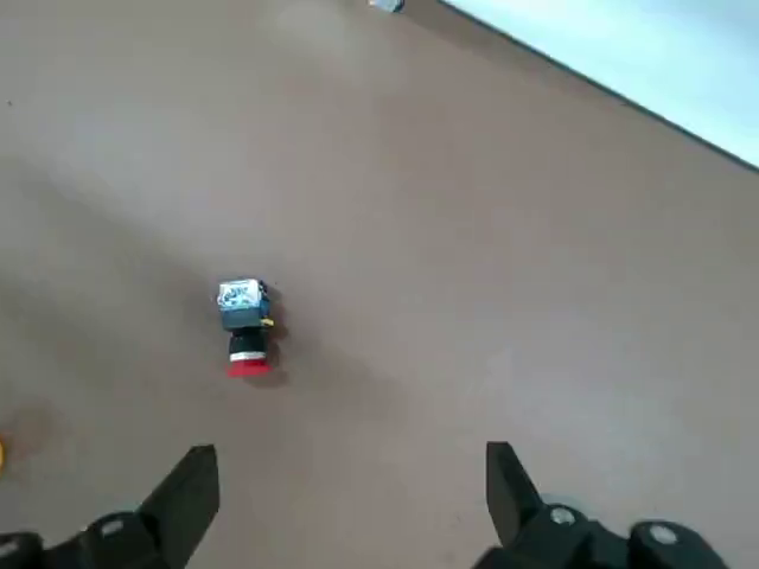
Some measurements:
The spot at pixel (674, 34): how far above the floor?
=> 17 mm
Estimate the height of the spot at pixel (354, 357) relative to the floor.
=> 0 mm
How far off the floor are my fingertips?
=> 224 mm
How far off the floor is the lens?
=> 385 mm
